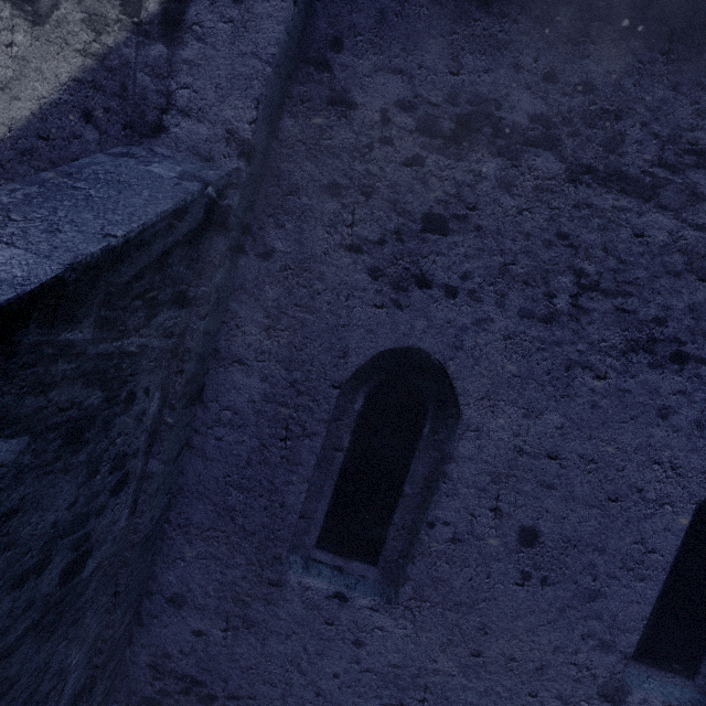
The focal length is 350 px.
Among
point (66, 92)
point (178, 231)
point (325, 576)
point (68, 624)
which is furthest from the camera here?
point (325, 576)

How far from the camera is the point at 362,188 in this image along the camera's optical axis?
2703 millimetres

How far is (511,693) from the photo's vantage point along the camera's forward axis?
9.68 feet

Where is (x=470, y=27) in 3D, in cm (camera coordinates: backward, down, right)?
(-257, -237, 86)

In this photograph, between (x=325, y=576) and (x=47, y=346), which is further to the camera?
(x=325, y=576)

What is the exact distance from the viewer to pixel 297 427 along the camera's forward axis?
288 cm

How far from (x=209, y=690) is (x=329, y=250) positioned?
12.9 feet

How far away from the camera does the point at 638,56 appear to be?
2520mm

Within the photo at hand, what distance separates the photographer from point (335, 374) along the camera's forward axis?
283 cm

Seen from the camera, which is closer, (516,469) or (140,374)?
(140,374)

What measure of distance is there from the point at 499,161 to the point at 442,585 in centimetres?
337

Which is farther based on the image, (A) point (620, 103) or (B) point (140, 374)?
(A) point (620, 103)

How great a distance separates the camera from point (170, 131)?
240 centimetres

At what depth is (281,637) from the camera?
3031 millimetres

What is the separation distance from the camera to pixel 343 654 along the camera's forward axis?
3.01 metres

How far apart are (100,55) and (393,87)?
202 cm

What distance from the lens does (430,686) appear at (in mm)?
2986

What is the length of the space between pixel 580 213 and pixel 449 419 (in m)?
1.86

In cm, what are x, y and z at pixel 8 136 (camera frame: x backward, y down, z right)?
(-247, -151, -241)

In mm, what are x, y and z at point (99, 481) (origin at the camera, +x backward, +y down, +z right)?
(-2084, 759, -1495)

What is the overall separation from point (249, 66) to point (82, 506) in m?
2.92

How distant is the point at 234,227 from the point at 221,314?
2.24 feet

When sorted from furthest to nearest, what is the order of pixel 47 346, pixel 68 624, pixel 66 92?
pixel 66 92 → pixel 68 624 → pixel 47 346
